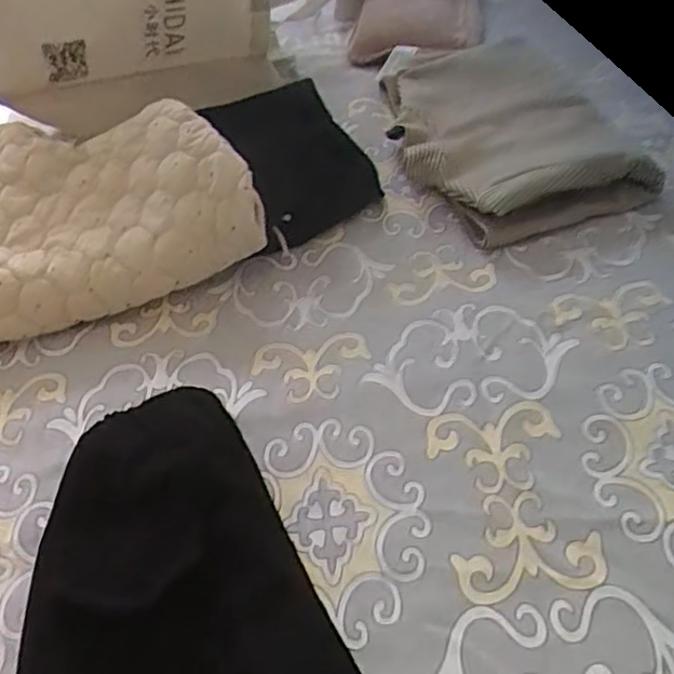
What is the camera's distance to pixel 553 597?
465 millimetres

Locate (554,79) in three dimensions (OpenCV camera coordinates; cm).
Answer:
(25.8, -30.5, 80.8)

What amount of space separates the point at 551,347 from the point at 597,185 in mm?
205

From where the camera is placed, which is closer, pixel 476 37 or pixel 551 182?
pixel 551 182

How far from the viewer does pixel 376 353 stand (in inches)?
24.40

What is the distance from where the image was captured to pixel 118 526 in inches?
18.10

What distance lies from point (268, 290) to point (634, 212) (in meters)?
0.379

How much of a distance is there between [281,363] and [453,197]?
0.269 metres

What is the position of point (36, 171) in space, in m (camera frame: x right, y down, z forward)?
(-0.322, -0.178, 0.735)

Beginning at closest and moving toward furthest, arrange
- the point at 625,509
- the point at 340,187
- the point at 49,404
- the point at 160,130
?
the point at 625,509 → the point at 49,404 → the point at 160,130 → the point at 340,187

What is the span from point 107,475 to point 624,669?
365 mm

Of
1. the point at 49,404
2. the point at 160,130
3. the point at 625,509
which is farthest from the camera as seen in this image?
the point at 160,130

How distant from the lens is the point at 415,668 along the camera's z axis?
445mm

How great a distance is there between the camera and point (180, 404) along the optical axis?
20.53 inches

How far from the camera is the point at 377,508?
1.710ft

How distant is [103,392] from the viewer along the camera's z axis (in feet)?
2.030

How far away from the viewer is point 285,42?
103.7cm

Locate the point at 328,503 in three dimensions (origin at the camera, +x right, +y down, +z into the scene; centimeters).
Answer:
(-0.6, 12.9, 52.8)

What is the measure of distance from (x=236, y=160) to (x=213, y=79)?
0.291 meters

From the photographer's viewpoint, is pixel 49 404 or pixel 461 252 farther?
pixel 461 252

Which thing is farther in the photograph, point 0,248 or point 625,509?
point 0,248

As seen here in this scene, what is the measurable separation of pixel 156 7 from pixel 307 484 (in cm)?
62.3

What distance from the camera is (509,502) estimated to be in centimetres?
51.1
